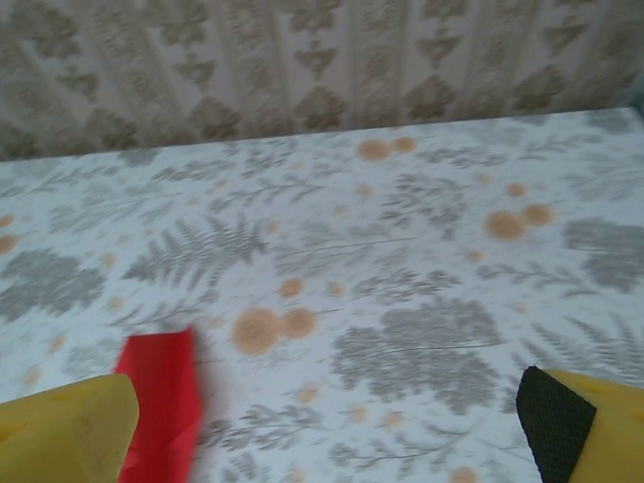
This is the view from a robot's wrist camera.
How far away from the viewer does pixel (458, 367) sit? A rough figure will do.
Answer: Pixel (458, 367) is at a depth of 344 millimeters.
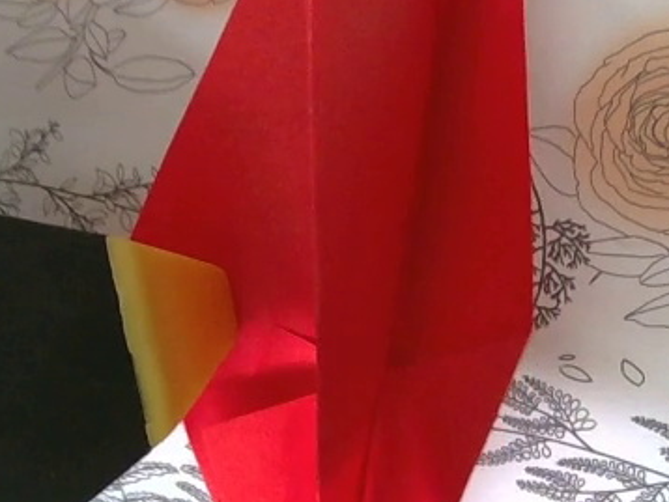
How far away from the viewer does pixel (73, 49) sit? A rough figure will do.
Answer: Pixel (73, 49) is at a depth of 170 millimeters.
